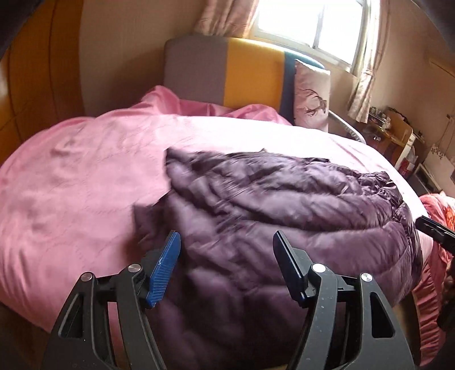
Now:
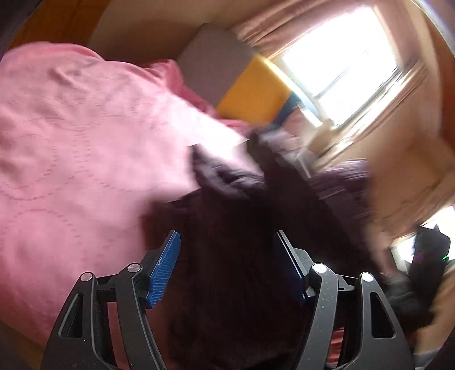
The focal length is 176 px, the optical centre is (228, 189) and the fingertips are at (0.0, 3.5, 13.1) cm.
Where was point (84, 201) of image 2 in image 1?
[85, 228]
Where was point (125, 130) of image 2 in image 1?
[114, 165]
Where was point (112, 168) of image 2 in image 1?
[104, 197]
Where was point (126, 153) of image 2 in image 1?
[115, 182]
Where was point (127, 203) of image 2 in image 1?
[115, 219]
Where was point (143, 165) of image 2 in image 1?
[130, 185]
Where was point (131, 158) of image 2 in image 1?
[120, 184]
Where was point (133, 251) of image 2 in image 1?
[117, 255]
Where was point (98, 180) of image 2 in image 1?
[94, 210]
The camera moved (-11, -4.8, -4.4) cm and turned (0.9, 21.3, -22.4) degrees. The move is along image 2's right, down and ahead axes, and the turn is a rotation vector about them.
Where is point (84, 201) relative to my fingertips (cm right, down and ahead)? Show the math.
Same point in image 1: (85, 228)
Lens distortion: too large to triangulate
Depth by eye: about 13.9 cm
Right of the camera: about -15.2 cm
Down from the camera: about 1.2 cm
From the fingertips = (right, down, depth) - fingertips = (-15.2, 1.2, 13.9) - (0.0, 3.5, 13.1) = (-15.2, -2.3, 0.8) cm
Is that point where the fingertips would close? no
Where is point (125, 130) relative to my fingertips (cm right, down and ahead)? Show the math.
Same point in image 1: (114, 165)
Lens distortion: too large to triangulate
Depth by eye: about 24.0 cm
Right of the camera: about -16.9 cm
Down from the camera: about -9.6 cm
From the fingertips = (right, down, depth) - fingertips = (-16.9, -9.6, 24.0) - (0.0, 3.5, 13.1) = (-16.9, -13.1, 10.9) cm
Is that point where the fingertips would close? no
